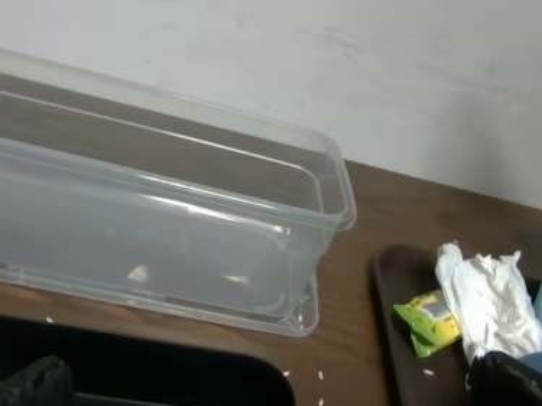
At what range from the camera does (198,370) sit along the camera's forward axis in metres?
0.25

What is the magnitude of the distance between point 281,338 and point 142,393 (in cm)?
10.7

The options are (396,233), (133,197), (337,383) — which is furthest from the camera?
(396,233)

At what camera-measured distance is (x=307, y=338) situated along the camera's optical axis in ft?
1.09

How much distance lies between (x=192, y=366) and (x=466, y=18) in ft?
1.65

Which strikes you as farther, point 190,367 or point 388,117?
point 388,117

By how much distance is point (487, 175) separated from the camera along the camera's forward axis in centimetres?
64.8

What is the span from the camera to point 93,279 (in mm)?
312

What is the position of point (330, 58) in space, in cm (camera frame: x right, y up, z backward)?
(7.1, 17.4, -56.8)

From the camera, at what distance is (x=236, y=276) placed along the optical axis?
31.3 centimetres

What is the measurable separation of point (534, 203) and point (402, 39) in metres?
0.31

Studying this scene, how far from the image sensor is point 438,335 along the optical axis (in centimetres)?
33.7

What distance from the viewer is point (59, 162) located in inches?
9.96

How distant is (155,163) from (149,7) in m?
0.24

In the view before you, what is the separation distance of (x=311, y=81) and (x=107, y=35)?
24.8 centimetres

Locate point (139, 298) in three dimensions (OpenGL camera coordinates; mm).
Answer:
(-89, -65, -316)

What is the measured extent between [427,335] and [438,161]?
35.8cm

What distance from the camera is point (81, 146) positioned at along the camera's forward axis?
1.272 feet

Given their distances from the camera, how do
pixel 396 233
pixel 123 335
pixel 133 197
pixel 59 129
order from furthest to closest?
pixel 396 233 → pixel 59 129 → pixel 133 197 → pixel 123 335

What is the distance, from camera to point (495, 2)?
538 millimetres

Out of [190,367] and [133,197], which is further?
[133,197]

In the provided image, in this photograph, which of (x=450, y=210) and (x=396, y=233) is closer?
(x=396, y=233)

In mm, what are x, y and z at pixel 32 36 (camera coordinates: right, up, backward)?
(-282, 196, -553)
